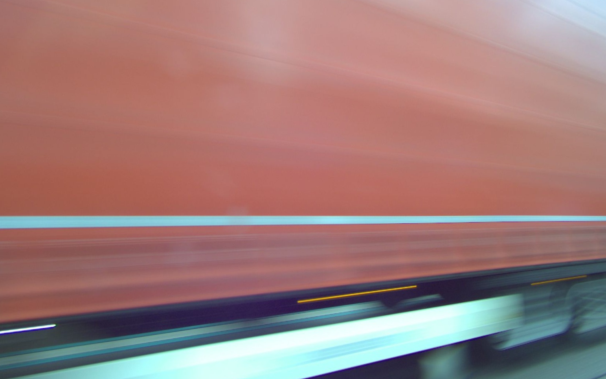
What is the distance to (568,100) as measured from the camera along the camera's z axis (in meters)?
4.17

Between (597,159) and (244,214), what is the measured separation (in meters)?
4.32

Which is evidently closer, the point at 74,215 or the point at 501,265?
the point at 74,215

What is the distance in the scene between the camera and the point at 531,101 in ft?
12.6

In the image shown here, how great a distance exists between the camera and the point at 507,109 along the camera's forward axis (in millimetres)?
3573

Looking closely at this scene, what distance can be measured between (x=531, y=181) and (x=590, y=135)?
1262 mm

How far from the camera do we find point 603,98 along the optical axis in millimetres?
4614

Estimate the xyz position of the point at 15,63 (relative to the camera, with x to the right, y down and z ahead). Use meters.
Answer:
(-1.29, -0.54, 1.72)

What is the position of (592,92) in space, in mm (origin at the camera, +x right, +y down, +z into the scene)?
(3230, -1032, 4419)

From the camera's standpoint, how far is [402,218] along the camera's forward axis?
2.84 m

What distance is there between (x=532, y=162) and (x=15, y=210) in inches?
159

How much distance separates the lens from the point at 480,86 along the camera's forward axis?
341cm

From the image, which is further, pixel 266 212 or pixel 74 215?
pixel 266 212

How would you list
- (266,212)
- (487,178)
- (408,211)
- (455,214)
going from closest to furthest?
(266,212)
(408,211)
(455,214)
(487,178)

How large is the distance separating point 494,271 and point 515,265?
0.19 m

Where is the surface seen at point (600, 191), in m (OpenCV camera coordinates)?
(3.37, 0.03, 4.45)

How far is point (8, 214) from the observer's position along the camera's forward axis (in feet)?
5.16

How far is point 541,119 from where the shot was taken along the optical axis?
3839 mm

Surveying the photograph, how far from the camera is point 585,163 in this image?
14.0ft

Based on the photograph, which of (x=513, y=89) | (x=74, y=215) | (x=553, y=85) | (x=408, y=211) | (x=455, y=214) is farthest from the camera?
(x=553, y=85)

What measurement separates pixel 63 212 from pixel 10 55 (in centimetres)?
71

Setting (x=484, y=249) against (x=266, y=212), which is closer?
(x=266, y=212)

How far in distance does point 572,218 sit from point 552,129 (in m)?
0.91
